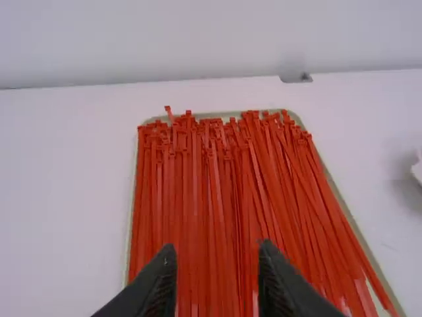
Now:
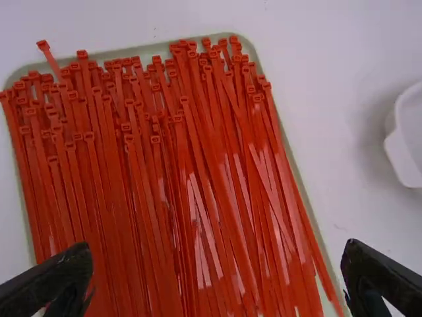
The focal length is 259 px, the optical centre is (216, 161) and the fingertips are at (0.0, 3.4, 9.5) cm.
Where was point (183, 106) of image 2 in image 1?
[248, 142]
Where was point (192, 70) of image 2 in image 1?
[255, 125]
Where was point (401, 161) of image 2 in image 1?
out of view
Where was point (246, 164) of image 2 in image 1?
[294, 183]
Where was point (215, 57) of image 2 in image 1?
[271, 119]
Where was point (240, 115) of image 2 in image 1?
[289, 152]
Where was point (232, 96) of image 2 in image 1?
[283, 141]
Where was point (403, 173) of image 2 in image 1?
out of view
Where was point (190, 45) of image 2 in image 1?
[254, 112]
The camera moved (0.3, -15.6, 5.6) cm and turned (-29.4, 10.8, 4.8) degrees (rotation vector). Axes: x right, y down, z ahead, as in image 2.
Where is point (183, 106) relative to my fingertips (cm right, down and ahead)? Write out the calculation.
Match in image 1: (248, 142)
Lens distortion: small
Corrected for the turn = (248, 142) rotated by (29.4, -10.8, -4.8) degrees = (191, -12)
Parallax in y = -12 - 106 = -118 px
Pixels from centre = -12 - 161 = -173 px
Depth = (focal length × move down - pixels from centre × move ahead) / parallax = (259 × (-15.6) - (-173) × 5.6) / (-118) = (-4040.4 - (-968.8)) / (-118) = -3071.6 / (-118) = 26.0 cm
Right of the camera = (x - centre x) × depth / focal length = (183 - 216) × 26.0 / 259 = -3.3 cm
Down from the camera = (y - centre y) × depth / focal length = (106 - 161) × 26.0 / 259 = -5.5 cm
Offset = (right, down, depth) - fingertips = (-3.3, -5.5, 26.0) - (0.0, 3.4, 9.5) = (-3.3, -8.9, 16.5) cm
Would closing now pinch that exact spot? no
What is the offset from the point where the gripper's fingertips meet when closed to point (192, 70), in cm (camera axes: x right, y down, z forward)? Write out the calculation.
Match in image 1: (255, 125)
Lens distortion: small
Corrected for the turn = (255, 125) rotated by (29.4, -10.8, -4.8) degrees = (198, -37)
Parallax in y = -37 - 70 = -107 px
Pixels from centre = -37 - 161 = -198 px
Depth = (focal length × move down - pixels from centre × move ahead) / parallax = (259 × (-15.6) - (-198) × 5.6) / (-107) = (-4040.4 - (-1108.8)) / (-107) = -2931.6 / (-107) = 27.4 cm
Right of the camera = (x - centre x) × depth / focal length = (192 - 216) × 27.4 / 259 = -2.5 cm
Down from the camera = (y - centre y) × depth / focal length = (70 - 161) × 27.4 / 259 = -9.6 cm
Offset = (right, down, depth) - fingertips = (-2.5, -9.6, 27.4) - (0.0, 3.4, 9.5) = (-2.5, -13.0, 17.9) cm
Would closing now pinch that exact spot? no
